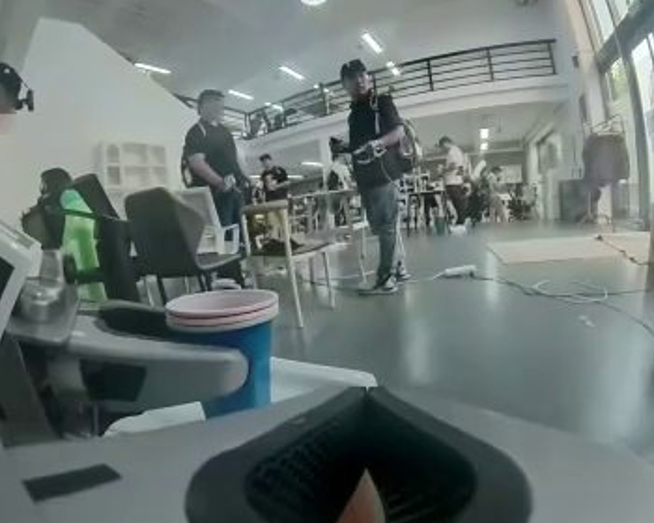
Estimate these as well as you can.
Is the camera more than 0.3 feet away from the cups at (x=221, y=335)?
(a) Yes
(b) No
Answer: a
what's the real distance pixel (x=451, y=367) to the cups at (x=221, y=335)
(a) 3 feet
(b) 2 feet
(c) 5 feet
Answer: a
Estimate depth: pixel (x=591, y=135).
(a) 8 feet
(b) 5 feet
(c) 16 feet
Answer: a
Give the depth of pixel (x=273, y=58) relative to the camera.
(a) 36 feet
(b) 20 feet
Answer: b
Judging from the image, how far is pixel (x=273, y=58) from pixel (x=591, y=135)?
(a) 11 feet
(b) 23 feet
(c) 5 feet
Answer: b
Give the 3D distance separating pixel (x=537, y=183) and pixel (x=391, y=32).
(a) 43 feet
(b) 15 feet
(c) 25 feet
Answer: b
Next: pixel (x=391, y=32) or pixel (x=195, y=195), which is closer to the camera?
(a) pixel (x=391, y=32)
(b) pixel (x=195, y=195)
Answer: b
